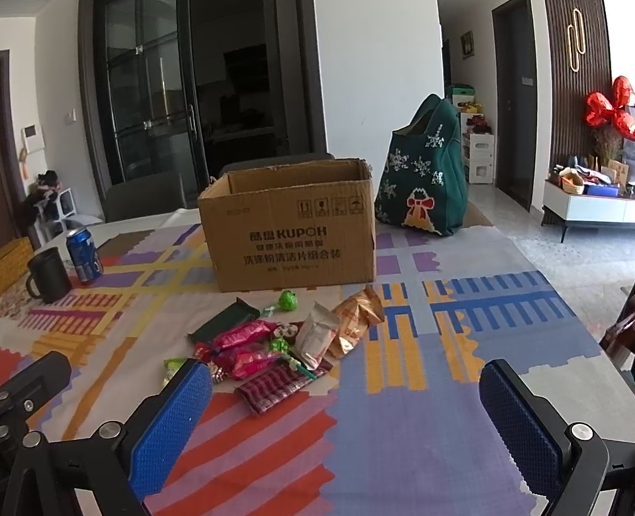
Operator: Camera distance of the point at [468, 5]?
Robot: Roughly 9.3 ft from the viewpoint.
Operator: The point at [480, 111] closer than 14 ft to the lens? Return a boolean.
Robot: true
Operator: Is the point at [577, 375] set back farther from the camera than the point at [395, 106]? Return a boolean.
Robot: false
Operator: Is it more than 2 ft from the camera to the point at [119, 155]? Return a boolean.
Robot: true
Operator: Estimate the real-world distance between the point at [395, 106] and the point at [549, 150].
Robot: The distance is about 5.2 ft.
